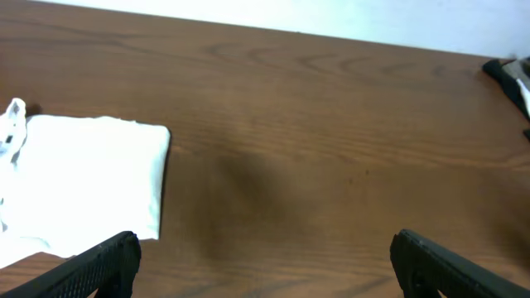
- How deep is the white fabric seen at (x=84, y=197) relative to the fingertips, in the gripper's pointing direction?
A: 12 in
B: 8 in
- B
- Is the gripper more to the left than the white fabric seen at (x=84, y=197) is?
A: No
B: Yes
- A
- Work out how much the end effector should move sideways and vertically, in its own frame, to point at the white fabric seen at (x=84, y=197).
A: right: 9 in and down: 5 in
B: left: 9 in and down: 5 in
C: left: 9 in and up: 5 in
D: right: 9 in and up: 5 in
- B
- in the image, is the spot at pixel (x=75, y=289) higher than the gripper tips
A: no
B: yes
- A
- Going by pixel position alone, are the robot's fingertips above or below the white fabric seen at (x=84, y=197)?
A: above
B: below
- B
